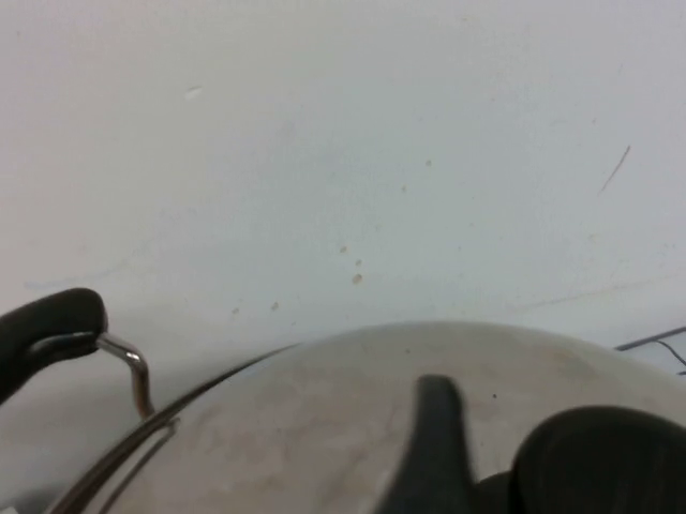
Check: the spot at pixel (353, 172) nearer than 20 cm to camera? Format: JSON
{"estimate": false}

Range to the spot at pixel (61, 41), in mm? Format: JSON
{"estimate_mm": 209}

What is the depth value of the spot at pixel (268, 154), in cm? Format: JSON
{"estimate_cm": 26.1}

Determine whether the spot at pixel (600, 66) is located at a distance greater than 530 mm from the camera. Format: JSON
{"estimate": false}

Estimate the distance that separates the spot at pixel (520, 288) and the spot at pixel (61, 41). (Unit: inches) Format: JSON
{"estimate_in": 10.4}

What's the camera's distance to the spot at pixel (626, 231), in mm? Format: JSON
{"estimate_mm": 380}

